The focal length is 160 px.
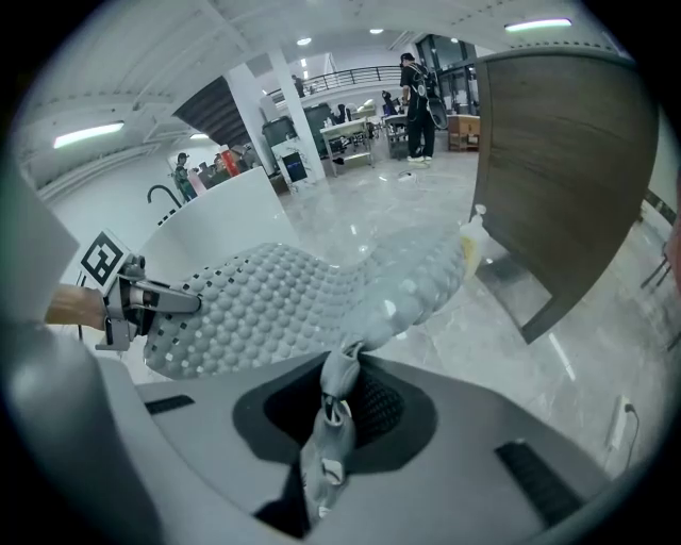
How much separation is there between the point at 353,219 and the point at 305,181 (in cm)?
176.9

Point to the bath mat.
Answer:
(310, 293)

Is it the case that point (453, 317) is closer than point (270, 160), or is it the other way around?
point (453, 317)

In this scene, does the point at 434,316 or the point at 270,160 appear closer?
the point at 434,316

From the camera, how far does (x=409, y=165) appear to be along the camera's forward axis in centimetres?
206.0

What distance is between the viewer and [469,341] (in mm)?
424

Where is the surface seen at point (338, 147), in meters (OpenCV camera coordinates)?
(-0.066, -2.495, 2.629)

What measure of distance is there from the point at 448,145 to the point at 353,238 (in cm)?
386.0

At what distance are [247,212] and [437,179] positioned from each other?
1.83 metres

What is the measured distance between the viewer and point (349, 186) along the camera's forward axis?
1.86m

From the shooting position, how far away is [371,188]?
1597 mm

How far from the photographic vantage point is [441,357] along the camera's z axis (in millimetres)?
424

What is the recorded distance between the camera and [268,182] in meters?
0.84

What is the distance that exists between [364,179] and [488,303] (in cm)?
205.4

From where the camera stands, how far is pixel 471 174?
1.41 metres

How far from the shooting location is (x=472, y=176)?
1356 mm

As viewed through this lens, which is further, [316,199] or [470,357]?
[316,199]

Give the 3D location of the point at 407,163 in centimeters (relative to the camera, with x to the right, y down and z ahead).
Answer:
(105.1, -182.9, 219.3)
